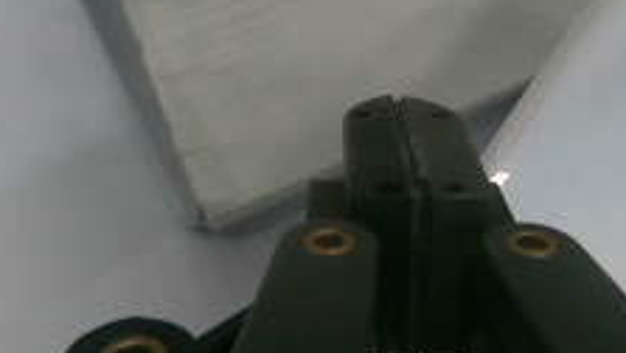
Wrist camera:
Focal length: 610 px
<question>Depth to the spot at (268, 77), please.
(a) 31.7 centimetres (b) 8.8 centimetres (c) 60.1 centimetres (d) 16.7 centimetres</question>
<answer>(d) 16.7 centimetres</answer>
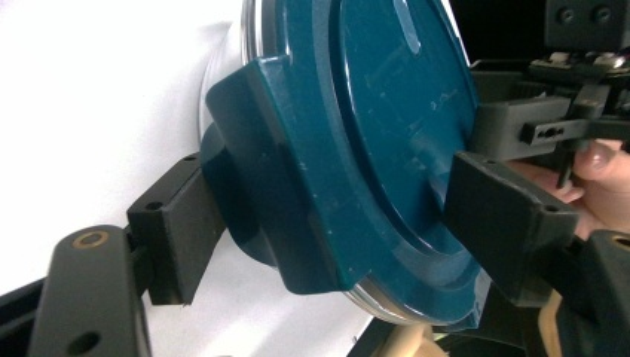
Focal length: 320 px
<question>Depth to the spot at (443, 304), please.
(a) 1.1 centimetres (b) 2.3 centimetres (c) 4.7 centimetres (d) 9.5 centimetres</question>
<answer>(d) 9.5 centimetres</answer>
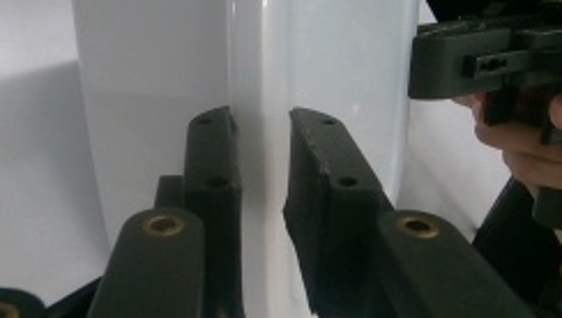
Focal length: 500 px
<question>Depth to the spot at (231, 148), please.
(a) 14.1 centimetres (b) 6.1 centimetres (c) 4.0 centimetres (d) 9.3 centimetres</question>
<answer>(d) 9.3 centimetres</answer>
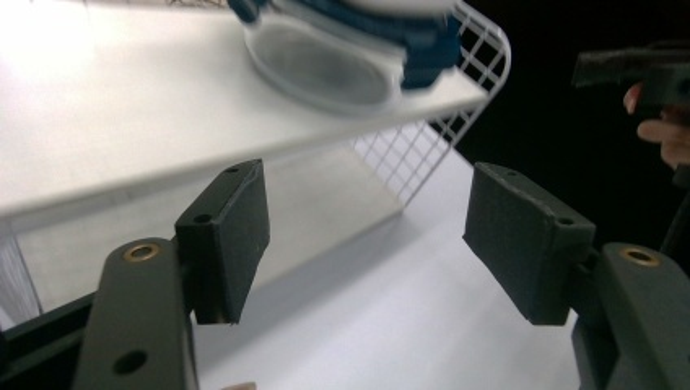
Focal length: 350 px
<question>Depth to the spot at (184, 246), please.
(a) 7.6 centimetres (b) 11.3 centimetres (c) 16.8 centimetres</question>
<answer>(a) 7.6 centimetres</answer>
